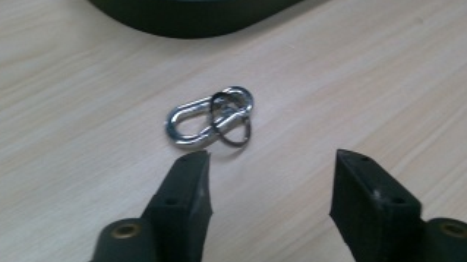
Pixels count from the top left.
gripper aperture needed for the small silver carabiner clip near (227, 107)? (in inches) 1.0 in
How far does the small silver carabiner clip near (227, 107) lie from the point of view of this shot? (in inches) 6.8 in
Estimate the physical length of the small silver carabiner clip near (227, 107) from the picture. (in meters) 0.044 m
